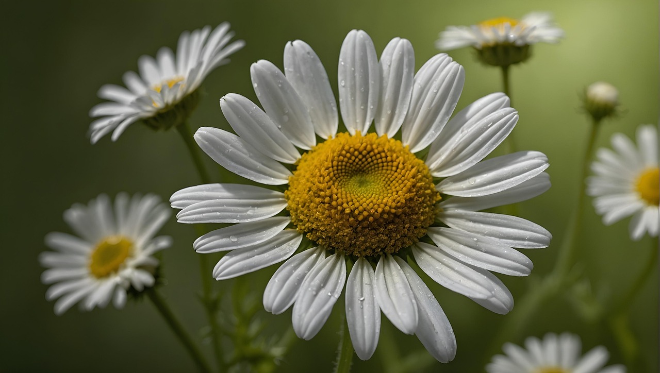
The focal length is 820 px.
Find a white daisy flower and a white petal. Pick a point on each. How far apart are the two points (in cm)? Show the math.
White daisy flower: pixel (368, 191), depth ≈ 8.8 cm
White petal: pixel (494, 174), depth ≈ 8.5 cm
Offset in the image plane ≈ 1.3 cm
Depth offset = 8.8 - 8.5 = 0.3 cm
Distance = sqrt(offset in the image plane^2 + depth offset^2) = sqrt(1.3^2 + 0.3^2) = 1.3 cm
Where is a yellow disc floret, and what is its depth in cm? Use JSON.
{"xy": [362, 194], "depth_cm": 8.7}
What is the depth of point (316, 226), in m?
0.085
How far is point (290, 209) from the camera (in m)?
0.088
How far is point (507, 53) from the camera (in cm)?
10.5
